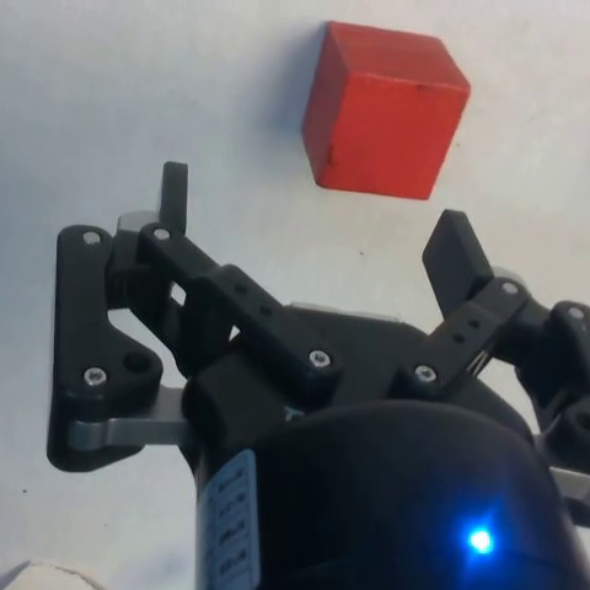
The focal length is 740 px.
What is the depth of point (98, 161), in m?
0.353
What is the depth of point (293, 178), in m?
0.363
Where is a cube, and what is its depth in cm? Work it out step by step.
Position in the image: (386, 108)
Endpoints: (373, 193), (398, 31)
Size in pixels = sqrt((398 - 373)^2 + (193 - 31)^2) = 164 px
Actual size: about 6.9 cm
Depth = focal length * actual size / size in pixels = 740 * 6.9 / 164 = 31.1 cm
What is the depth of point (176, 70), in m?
0.326
